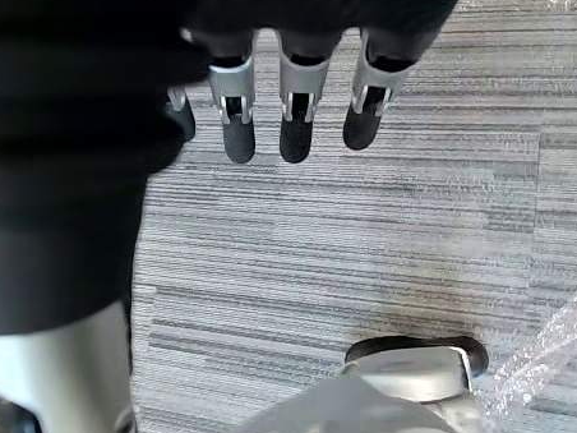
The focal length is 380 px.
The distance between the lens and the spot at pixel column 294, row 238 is 58cm.
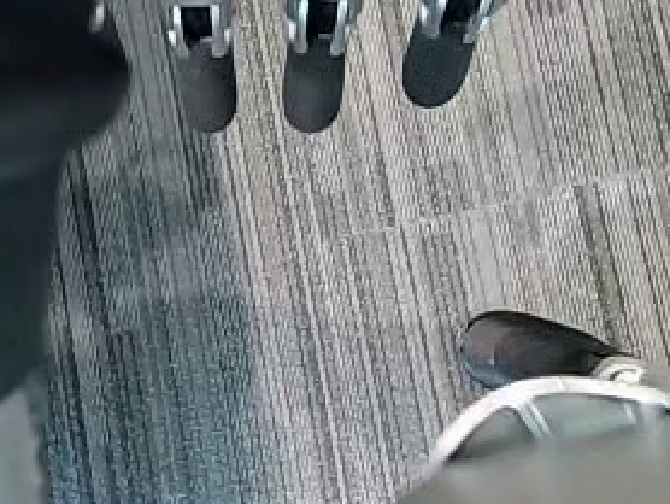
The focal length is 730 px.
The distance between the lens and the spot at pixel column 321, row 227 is 60cm.
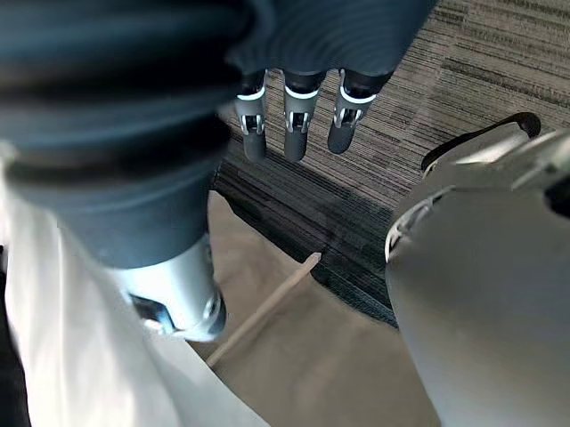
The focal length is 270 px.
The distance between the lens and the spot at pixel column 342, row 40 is 7cm.
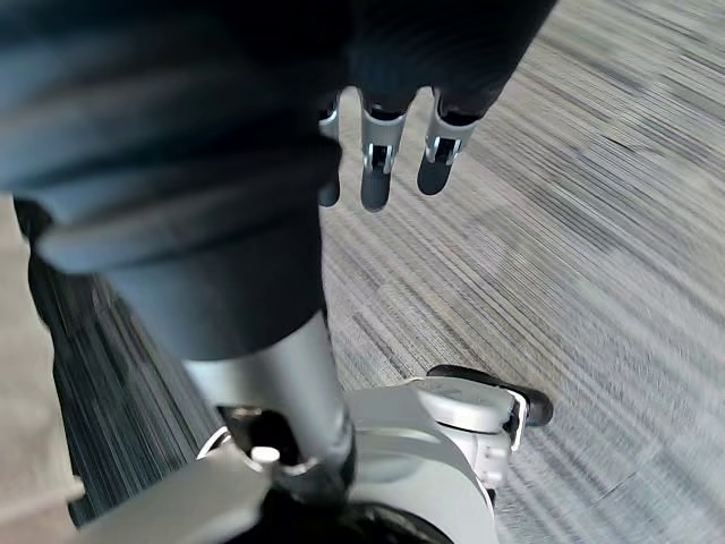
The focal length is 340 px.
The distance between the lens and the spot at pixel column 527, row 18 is 6cm.
